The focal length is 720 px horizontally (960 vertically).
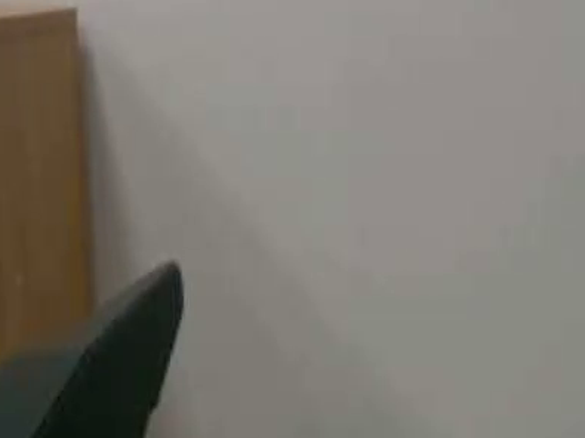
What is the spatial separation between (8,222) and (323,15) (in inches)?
12.69

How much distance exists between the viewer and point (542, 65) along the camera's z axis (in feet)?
2.37

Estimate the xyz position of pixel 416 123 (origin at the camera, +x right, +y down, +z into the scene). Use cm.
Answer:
(13.2, -7.6, 74.6)

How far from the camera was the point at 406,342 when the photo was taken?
793 mm

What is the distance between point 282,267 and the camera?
31.01 inches

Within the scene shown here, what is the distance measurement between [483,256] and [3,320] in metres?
0.46

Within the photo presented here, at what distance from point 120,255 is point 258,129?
0.18 m

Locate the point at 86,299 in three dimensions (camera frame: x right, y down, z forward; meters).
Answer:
(-0.203, 0.061, 0.777)

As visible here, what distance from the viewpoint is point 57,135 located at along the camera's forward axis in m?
0.69

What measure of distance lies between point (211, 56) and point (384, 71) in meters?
0.18

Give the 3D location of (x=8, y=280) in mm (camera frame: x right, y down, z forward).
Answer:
(-217, 35, 606)

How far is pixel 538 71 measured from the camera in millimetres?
724

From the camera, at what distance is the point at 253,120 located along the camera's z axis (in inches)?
29.93

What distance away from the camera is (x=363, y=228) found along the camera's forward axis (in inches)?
30.40

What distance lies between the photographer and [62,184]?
28.00 inches

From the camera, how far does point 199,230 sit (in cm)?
78.7
